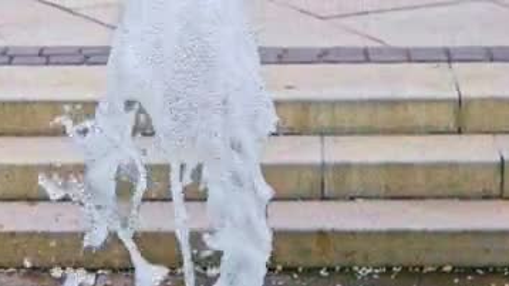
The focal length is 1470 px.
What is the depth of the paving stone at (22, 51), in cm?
694.5
